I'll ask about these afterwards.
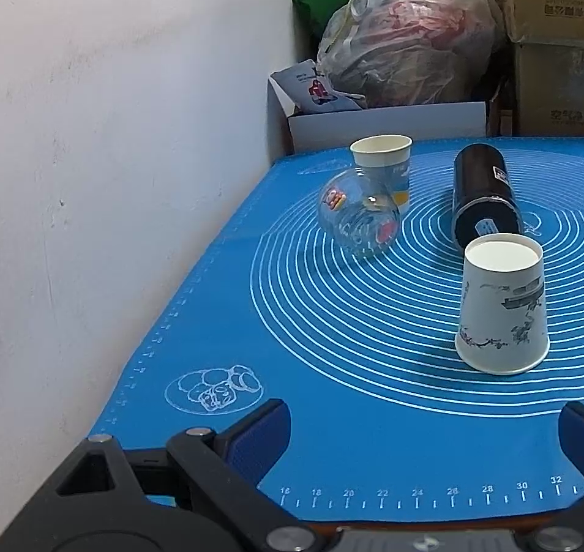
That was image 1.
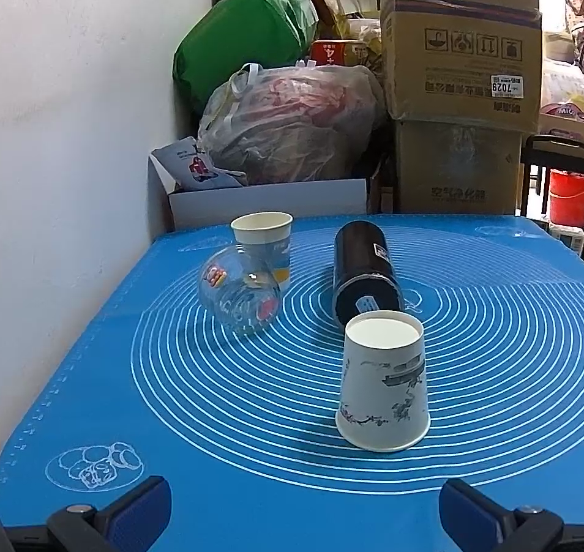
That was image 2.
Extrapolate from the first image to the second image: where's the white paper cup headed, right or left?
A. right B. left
B. left

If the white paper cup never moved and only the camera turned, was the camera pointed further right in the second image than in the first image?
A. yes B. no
A. yes

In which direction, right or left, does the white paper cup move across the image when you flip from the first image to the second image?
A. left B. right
A. left

